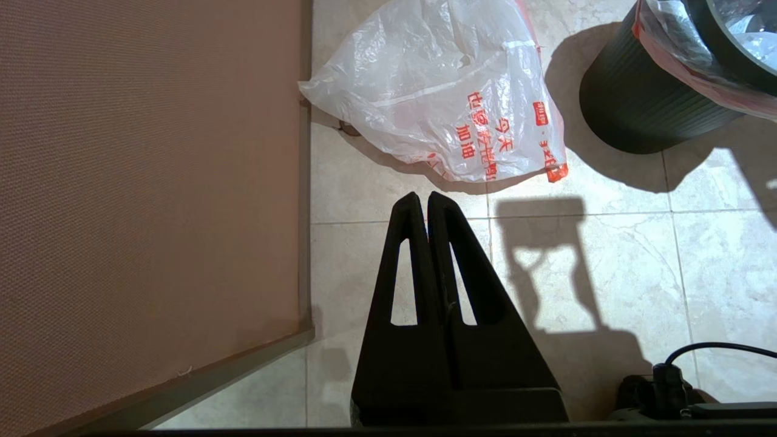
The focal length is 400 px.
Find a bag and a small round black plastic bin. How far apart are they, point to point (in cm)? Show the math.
Bag: pixel (430, 79), depth ≈ 65.0 cm
Small round black plastic bin: pixel (646, 113), depth ≈ 56.2 cm
Offset in the image plane ≈ 31.0 cm
Depth offset = 65.0 − 56.2 = 8.8 cm
Straight-line distance = √(offset in the image plane² + depth offset²) = √(31.0² + 8.8²) = 32.2 cm
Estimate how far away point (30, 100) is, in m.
0.22
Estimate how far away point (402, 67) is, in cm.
66.9
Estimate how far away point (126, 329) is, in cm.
27.8
